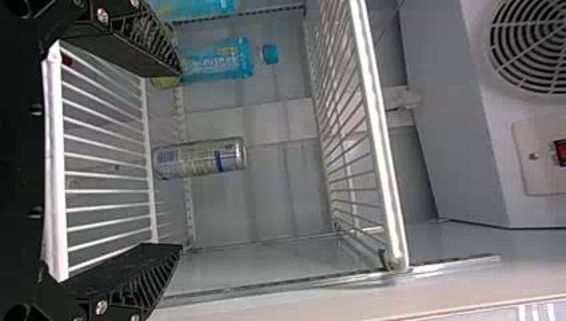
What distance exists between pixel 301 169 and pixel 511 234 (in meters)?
0.351

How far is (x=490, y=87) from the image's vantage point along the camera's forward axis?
0.395m

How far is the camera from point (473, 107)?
416mm

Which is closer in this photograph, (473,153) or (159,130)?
(473,153)

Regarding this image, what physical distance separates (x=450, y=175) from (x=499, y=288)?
0.329m

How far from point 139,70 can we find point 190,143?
0.276 meters

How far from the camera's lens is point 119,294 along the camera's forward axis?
0.120 m

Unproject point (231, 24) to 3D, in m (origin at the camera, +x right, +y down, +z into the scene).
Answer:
(-0.121, -0.290, 0.623)

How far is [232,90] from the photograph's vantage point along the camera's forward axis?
2.017ft

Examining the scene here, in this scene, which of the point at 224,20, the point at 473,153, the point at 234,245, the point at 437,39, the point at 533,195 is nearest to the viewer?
the point at 533,195

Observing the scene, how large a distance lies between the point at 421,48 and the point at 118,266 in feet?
1.872

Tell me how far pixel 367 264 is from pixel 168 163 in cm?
30.0

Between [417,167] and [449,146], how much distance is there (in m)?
0.107

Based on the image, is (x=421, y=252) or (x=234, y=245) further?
(x=234, y=245)

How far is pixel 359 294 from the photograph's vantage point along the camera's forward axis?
227 millimetres

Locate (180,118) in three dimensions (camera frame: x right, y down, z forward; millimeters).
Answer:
(-218, -84, 593)

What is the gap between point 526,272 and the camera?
0.731ft

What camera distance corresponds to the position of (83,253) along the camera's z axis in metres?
0.559

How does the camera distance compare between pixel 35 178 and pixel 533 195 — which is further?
pixel 533 195

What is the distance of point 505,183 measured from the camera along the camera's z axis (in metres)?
0.381

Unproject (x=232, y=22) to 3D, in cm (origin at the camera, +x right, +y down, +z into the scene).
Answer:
(-11.6, -29.2, 61.4)

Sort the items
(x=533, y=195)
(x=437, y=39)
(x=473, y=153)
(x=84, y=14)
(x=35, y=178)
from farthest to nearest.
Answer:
(x=437, y=39) > (x=473, y=153) > (x=533, y=195) > (x=84, y=14) > (x=35, y=178)

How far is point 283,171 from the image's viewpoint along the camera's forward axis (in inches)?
23.21
